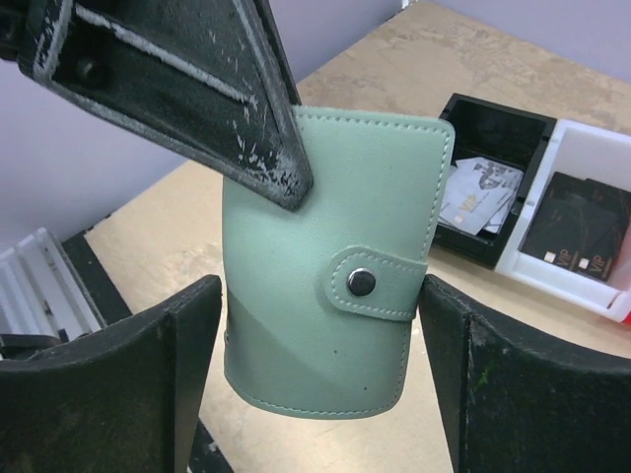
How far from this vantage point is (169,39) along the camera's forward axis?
0.107 m

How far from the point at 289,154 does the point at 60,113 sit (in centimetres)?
48.4

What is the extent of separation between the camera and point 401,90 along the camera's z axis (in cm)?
59.5

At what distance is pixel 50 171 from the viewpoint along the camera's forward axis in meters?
0.498

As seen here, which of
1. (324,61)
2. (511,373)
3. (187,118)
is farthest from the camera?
(324,61)

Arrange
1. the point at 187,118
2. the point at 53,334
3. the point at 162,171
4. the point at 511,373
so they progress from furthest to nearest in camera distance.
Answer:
1. the point at 162,171
2. the point at 53,334
3. the point at 187,118
4. the point at 511,373

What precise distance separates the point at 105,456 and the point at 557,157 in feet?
1.678

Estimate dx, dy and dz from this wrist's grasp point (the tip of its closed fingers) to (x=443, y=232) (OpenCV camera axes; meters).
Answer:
(0.132, -0.026, 0.270)

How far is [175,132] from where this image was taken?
0.114m

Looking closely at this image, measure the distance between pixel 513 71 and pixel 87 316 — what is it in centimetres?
68.8

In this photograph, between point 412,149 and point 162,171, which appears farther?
point 162,171

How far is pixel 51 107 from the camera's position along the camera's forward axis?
0.453 meters

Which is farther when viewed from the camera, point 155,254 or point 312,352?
point 155,254

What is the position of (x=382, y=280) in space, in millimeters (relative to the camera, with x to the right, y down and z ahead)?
(19, 12, 122)

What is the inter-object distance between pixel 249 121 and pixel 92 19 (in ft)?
0.163

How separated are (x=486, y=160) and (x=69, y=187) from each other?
22.08 inches

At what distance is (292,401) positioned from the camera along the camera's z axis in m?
0.132

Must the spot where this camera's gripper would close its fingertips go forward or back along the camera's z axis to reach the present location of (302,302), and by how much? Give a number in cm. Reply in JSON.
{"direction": "back", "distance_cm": 2.6}

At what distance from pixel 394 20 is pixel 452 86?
20.2 cm

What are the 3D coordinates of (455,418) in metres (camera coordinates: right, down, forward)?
(0.038, 0.050, 0.109)

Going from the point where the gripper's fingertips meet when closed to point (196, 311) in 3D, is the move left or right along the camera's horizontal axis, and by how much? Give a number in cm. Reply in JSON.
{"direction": "left", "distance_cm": 3.8}

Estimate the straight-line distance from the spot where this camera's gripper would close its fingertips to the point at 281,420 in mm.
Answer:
291

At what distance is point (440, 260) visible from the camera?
447 mm

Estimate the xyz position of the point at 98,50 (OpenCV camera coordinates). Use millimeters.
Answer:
(-64, -55, 110)

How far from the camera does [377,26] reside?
71.5cm

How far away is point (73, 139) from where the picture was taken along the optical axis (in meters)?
0.491

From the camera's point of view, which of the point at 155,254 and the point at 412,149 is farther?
the point at 155,254
